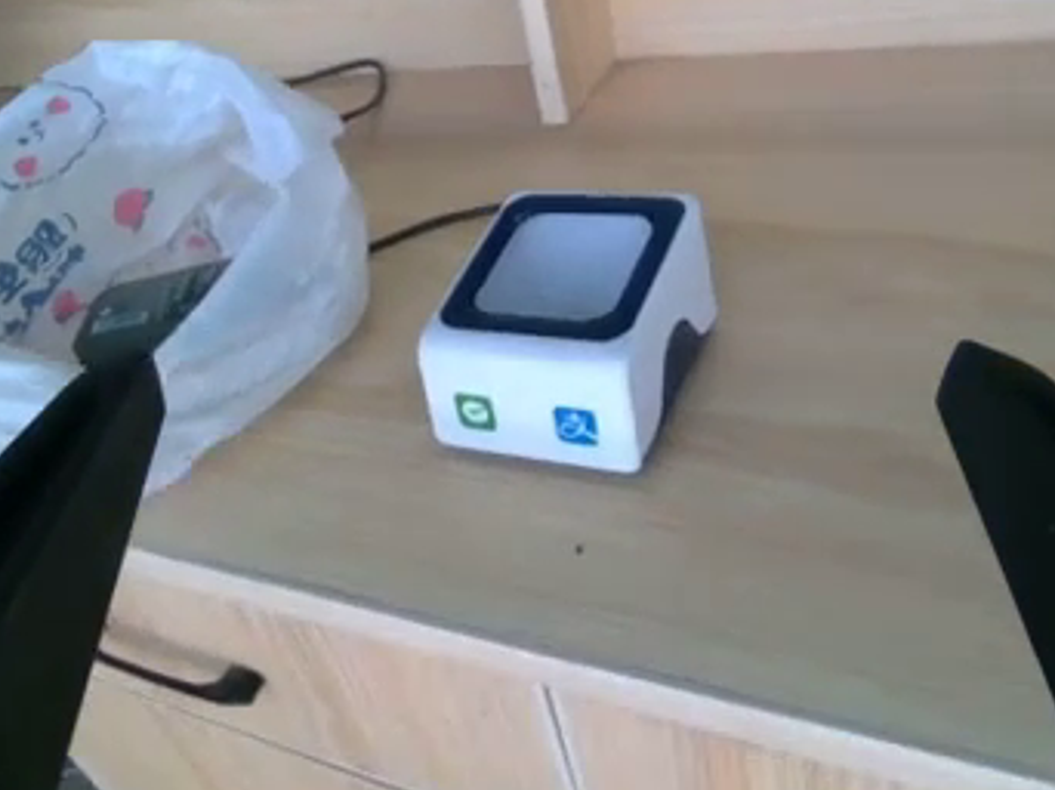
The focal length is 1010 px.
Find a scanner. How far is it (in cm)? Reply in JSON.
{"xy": [562, 331], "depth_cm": 37.8}
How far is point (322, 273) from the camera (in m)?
0.47
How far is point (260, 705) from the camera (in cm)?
49.1
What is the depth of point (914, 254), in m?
0.46
